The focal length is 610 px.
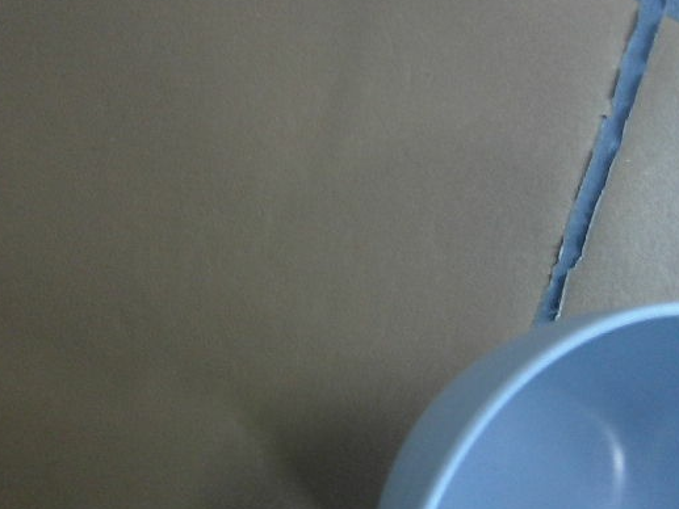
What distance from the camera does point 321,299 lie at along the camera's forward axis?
0.198 meters

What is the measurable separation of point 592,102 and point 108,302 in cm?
17.5

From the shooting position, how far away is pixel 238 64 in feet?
0.622

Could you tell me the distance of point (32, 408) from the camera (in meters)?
0.184

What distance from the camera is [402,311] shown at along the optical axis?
8.01 inches

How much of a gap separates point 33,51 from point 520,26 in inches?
6.11

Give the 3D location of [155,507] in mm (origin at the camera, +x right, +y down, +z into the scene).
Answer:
(-58, 79, 192)

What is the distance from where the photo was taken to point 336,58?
0.640 feet

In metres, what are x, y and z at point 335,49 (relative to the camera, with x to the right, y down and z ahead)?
(-0.001, -0.066, 0.195)

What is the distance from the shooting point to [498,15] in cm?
20.5

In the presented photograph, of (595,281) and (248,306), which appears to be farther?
(595,281)

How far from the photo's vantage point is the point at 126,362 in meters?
0.188

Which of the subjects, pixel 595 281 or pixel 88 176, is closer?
pixel 88 176

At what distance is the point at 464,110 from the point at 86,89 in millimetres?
120

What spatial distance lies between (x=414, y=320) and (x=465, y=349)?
0.83 inches

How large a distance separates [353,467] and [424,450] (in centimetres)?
4.3

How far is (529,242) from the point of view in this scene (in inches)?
8.30

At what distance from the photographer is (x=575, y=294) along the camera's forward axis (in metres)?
0.215

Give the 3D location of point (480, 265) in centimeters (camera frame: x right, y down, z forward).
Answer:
(4.8, 0.4, 20.8)

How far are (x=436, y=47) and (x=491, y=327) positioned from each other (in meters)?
0.096
